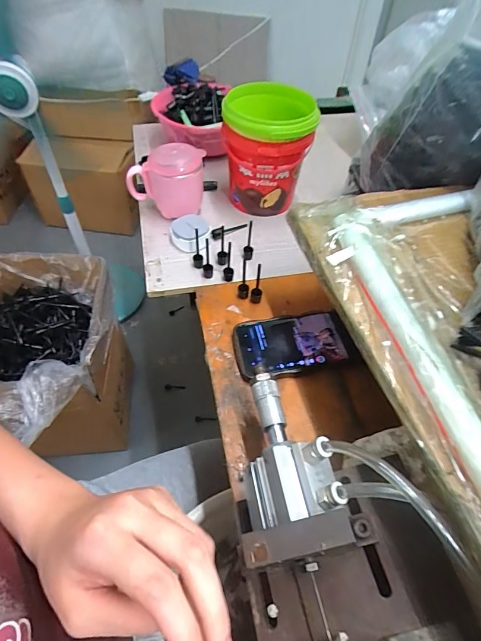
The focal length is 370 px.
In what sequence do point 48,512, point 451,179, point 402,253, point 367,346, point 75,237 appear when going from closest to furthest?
point 48,512 < point 367,346 < point 402,253 < point 451,179 < point 75,237

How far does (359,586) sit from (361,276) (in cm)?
23.8

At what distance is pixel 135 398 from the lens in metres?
1.193

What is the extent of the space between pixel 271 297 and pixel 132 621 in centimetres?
37.1

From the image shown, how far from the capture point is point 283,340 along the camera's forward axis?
1.431ft

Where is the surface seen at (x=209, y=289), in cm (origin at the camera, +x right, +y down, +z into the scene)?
(-4.2, -4.1, 50.2)

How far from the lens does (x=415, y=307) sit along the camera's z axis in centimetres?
30.1

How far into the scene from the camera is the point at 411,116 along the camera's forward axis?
1.303 feet

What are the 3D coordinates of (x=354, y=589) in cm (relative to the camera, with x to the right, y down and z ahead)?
(8.2, 19.5, 26.8)

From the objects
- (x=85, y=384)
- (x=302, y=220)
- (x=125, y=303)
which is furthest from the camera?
(x=125, y=303)

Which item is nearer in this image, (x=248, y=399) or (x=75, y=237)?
(x=248, y=399)

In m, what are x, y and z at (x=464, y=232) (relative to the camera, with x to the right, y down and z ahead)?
(0.226, -0.088, 0.373)

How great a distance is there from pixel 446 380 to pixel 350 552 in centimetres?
14.9

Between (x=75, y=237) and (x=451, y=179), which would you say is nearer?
(x=451, y=179)

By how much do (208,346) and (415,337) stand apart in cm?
23.7

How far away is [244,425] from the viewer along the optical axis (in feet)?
1.255

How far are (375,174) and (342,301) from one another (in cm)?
25.1

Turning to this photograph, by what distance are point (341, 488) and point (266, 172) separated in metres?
0.434

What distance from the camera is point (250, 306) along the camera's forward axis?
0.483 metres

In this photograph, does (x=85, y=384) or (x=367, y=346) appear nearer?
(x=367, y=346)

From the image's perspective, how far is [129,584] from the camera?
171 mm

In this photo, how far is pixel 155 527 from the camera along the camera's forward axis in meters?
0.192

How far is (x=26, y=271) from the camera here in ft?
3.028
